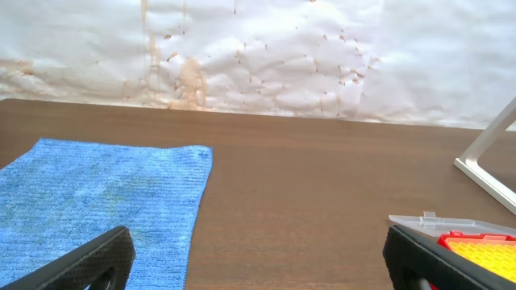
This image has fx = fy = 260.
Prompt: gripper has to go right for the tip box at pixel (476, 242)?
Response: yep

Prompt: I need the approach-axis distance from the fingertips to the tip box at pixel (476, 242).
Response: 12.7 centimetres

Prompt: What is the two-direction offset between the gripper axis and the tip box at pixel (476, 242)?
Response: right: 21.0 centimetres and down: 12.3 centimetres

